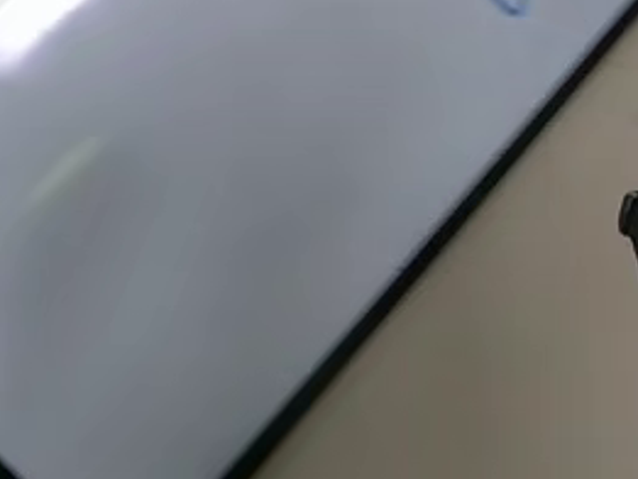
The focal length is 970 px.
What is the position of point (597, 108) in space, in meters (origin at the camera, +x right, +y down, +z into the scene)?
(0.061, -0.029, 0.217)

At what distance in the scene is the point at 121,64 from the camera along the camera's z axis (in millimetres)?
162

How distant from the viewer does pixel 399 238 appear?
7.17 inches

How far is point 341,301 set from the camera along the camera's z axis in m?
0.18

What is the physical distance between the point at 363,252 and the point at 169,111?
44 mm

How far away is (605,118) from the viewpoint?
21.6 centimetres

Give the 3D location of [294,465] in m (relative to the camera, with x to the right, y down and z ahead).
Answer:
(-0.005, 0.041, 0.181)

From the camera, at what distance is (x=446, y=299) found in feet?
0.64

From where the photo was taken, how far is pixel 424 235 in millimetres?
184

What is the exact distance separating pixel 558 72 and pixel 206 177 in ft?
0.26

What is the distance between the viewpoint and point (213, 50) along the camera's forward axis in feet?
0.56

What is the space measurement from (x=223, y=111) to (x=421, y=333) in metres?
0.06

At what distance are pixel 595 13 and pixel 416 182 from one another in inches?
2.30

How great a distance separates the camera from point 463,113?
0.623 ft

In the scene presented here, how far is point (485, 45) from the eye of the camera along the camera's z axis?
194mm

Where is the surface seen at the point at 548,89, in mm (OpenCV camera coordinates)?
(47, -31, 200)
